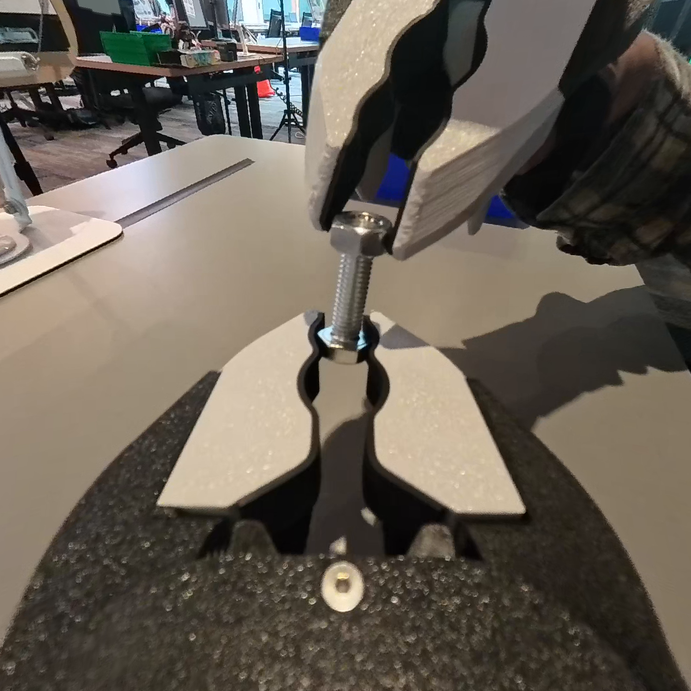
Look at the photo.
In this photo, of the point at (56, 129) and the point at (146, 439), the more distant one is the point at (56, 129).
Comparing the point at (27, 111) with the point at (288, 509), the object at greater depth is the point at (27, 111).
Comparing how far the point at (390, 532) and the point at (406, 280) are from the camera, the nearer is the point at (390, 532).
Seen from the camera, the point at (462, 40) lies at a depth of 12.8 centimeters.
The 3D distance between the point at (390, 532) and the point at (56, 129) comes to 498.5 centimeters.
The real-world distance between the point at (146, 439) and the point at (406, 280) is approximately 31.9 centimeters.
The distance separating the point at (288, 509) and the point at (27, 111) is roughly 493.8 centimeters.
